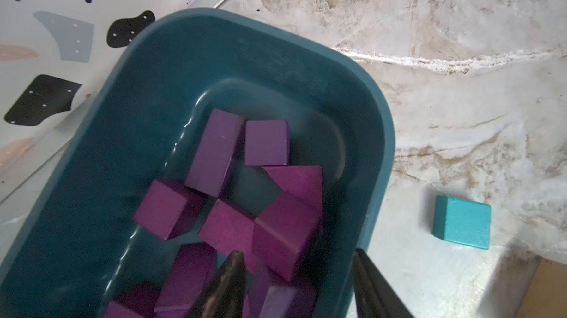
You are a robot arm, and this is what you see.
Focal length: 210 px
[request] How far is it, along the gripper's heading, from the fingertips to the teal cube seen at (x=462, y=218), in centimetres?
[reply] 4.4 cm ahead.
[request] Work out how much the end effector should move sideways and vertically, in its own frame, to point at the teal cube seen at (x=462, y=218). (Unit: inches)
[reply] It's 4.4 in to the right and 0.9 in down.
